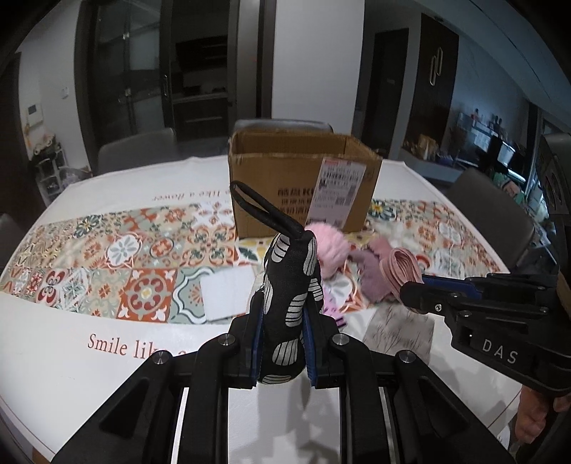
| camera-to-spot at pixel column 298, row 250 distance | 8.7 centimetres |
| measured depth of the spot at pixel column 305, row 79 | 113.2 centimetres |
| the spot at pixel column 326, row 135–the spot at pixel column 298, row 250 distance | 38.9 centimetres |
